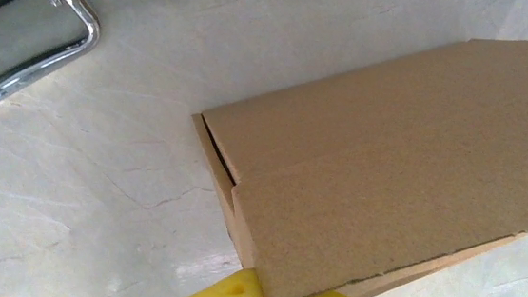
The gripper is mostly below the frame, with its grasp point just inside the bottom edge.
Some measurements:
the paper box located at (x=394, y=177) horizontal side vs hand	right
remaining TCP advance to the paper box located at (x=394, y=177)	25 mm
